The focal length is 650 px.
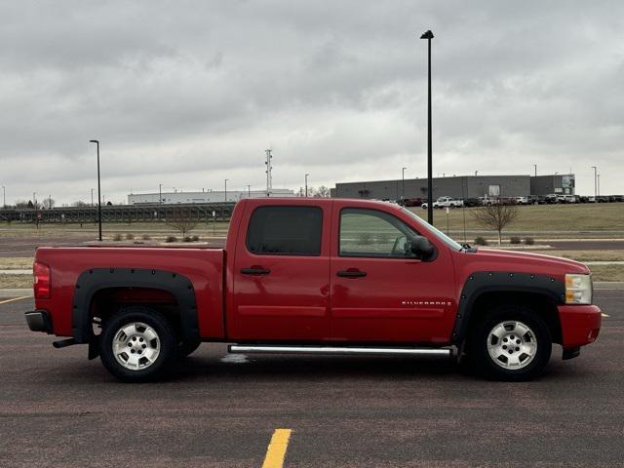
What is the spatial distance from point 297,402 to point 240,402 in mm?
553

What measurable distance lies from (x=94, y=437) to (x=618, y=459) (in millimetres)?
3944

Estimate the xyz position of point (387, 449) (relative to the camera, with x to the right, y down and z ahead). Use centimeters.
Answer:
(56, 160, 484)

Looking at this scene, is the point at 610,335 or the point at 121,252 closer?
the point at 121,252

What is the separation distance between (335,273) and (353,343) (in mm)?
773

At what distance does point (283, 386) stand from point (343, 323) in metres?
0.92

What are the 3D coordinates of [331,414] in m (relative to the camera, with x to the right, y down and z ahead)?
(0.18, 1.59, 5.75)

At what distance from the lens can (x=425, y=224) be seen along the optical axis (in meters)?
6.99

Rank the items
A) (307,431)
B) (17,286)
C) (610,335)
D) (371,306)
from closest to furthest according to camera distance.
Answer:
(307,431) < (371,306) < (610,335) < (17,286)

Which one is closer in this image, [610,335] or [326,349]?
[326,349]

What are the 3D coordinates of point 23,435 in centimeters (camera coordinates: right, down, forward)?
(-232, 162, 527)

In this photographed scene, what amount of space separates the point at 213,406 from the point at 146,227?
69.8 m

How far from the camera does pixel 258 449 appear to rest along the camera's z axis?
4859mm

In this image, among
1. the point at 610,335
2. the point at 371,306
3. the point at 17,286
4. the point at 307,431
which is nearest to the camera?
the point at 307,431

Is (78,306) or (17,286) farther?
(17,286)

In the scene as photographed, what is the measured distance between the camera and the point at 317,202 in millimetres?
7082

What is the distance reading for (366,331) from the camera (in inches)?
267

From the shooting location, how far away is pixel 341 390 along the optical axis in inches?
261

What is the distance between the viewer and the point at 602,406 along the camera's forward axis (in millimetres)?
5996

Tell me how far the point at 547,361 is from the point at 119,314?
455 centimetres

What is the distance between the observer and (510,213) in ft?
129

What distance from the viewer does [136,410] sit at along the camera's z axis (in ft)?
19.6

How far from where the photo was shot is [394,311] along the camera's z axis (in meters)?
6.73
